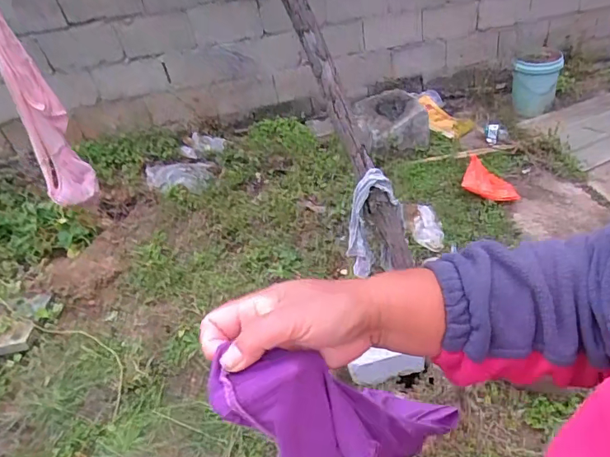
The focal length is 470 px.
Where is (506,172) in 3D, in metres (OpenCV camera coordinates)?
(1.041, -0.289, 2.320)

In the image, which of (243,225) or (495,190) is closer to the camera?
(495,190)

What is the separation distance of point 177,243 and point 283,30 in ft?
4.40

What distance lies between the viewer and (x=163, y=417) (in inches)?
62.43

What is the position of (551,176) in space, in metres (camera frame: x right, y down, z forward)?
(1.248, -0.263, 2.242)

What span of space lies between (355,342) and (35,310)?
6.540ft

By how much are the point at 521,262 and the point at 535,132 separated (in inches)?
97.02

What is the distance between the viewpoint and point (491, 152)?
2439 millimetres

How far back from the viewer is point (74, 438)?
65.92 inches

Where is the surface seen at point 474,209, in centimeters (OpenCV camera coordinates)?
(80.2, -8.9, 214.3)

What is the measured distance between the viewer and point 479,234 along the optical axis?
205.4cm

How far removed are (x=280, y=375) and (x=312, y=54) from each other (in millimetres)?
907

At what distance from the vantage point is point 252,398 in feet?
1.06

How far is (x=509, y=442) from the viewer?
128.2 centimetres

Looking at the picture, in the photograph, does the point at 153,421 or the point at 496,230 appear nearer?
the point at 153,421

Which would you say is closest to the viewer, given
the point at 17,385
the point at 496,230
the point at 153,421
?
the point at 153,421

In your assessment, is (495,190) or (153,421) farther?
(495,190)

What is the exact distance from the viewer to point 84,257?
233.3cm

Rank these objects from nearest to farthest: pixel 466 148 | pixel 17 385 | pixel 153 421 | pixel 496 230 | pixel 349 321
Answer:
pixel 349 321 < pixel 153 421 < pixel 17 385 < pixel 496 230 < pixel 466 148

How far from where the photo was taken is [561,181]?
87.06 inches

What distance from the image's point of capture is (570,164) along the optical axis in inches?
89.26

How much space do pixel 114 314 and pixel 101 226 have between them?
2.220 ft

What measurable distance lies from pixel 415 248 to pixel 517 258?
172.2cm
